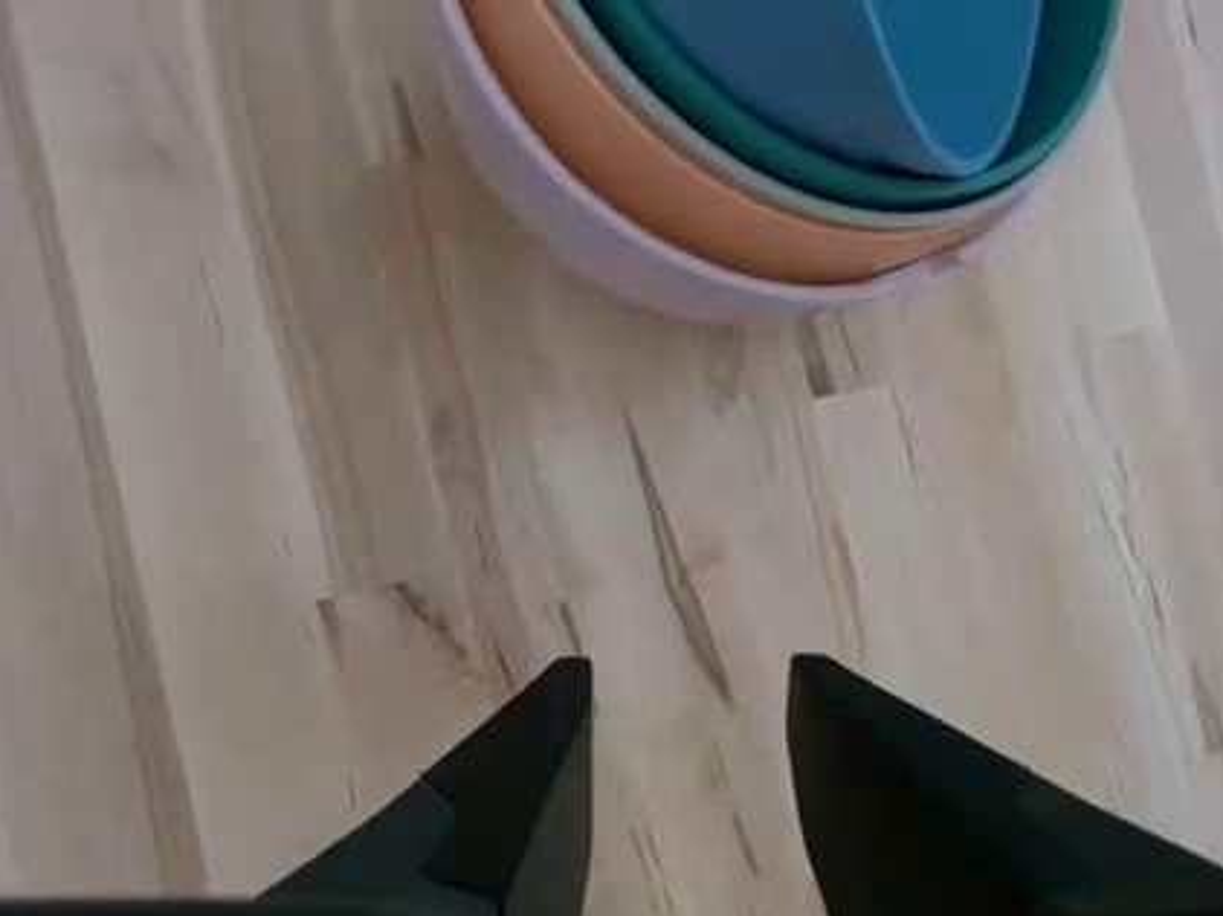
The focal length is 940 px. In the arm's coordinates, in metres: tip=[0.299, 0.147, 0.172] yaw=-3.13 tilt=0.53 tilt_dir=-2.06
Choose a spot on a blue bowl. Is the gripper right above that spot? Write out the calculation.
Blue bowl: pixel (888, 76)
Where the gripper would land: (469, 649)
Error right in the picture ≈ 0.057 m
Error up in the picture ≈ 0.111 m
Picture right, in the arm's axes = (cos(yaw), sin(yaw)) = (cos(-3.13), sin(-3.13)) = (-1.000, -0.012)
Picture up, in the arm's axes = (-sin(yaw), cos(yaw)) = (0.012, -1.000)
Move = error right · picture right + error up · picture up = 0.057 · (-1.000, -0.012) + 0.111 · (0.012, -1.000) = (-0.056, -0.112) m
Target = tip + move = (0.299, 0.147) + (-0.056, -0.112) = (0.243, 0.035) m
Length of the move = √((-0.056)² + (-0.112)²) = 0.125 m
Lined up (within 0.02 m)? 0.125 ≥ 0.02, so no
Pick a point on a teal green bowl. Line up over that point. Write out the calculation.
Teal green bowl: pixel (740, 134)
Where the gripper would land: (469, 649)
Error right in the picture ≈ 0.037 m
Error up in the picture ≈ 0.109 m
Picture right, in the arm's axes = (cos(yaw), sin(yaw)) = (cos(-3.13), sin(-3.13)) = (-1.000, -0.012)
Picture up, in the arm's axes = (-sin(yaw), cos(yaw)) = (0.012, -1.000)
Move = error right · picture right + error up · picture up = 0.037 · (-1.000, -0.012) + 0.109 · (0.012, -1.000) = (-0.036, -0.109) m
Target = tip + move = (0.299, 0.147) + (-0.036, -0.109) = (0.263, 0.038) m
Length of the move = √((-0.036)² + (-0.109)²) = 0.115 m
Lined up already (within 0.02 m)? 0.115 ≥ 0.02, so no
